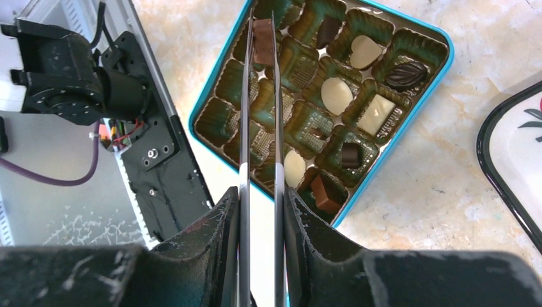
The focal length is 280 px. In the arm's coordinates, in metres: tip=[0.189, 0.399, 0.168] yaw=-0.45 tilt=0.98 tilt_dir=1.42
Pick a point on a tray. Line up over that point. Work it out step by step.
Tray: pixel (411, 41)
Where the gripper would land: (317, 182)
Gap right in the picture ≈ 0.080 m
Gap up in the picture ≈ 0.114 m
Picture right, in the arm's axes = (cos(yaw), sin(yaw)) = (cos(-0.45), sin(-0.45)) = (0.900, -0.435)
Picture up, in the arm's axes = (-sin(yaw), cos(yaw)) = (0.435, 0.900)
Move = gap right · picture right + gap up · picture up = 0.080 · (0.900, -0.435) + 0.114 · (0.435, 0.900) = (0.122, 0.068) m
Target = tip + move = (0.189, 0.399) + (0.122, 0.068) = (0.311, 0.467) m
Distance to move = √(0.122² + 0.068²) = 0.140 m
Already lined up (within 0.02 m)? 0.140 ≥ 0.02, so no
